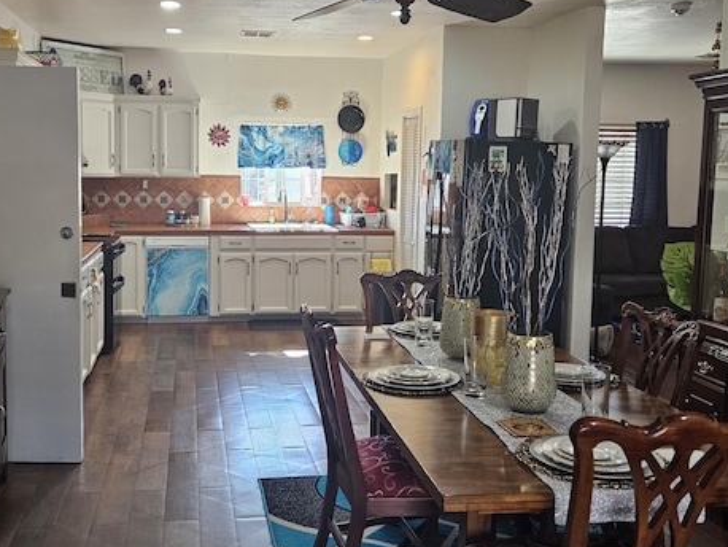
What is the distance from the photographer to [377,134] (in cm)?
862

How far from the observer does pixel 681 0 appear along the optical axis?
5389mm

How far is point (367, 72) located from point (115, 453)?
525cm

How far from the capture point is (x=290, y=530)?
3.50m

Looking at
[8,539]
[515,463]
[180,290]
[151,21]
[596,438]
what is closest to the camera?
[596,438]

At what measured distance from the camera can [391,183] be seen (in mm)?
8195

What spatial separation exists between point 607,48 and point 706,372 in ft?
14.5

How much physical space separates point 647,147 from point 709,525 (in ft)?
18.2

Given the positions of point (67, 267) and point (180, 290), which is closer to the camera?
point (67, 267)

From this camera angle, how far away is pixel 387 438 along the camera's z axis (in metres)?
3.27

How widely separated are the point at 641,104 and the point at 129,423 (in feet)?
20.2

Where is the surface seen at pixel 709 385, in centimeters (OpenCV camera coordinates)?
(149, 48, 381)

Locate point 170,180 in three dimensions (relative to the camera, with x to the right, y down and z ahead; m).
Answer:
(-1.89, -0.91, 8.26)

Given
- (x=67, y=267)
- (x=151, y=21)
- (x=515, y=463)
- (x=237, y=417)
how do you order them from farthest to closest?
(x=151, y=21) > (x=237, y=417) > (x=67, y=267) > (x=515, y=463)

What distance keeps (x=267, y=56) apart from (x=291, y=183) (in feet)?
4.17

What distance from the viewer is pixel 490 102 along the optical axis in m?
6.23

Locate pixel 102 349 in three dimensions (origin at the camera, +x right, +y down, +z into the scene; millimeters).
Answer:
(-1992, 576, 6432)

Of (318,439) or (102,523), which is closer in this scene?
(102,523)

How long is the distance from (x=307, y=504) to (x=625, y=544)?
66.5 inches

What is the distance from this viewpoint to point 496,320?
9.46 ft

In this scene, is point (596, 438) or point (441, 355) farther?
point (441, 355)

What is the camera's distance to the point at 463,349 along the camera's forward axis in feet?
10.6

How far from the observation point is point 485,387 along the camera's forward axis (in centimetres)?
291
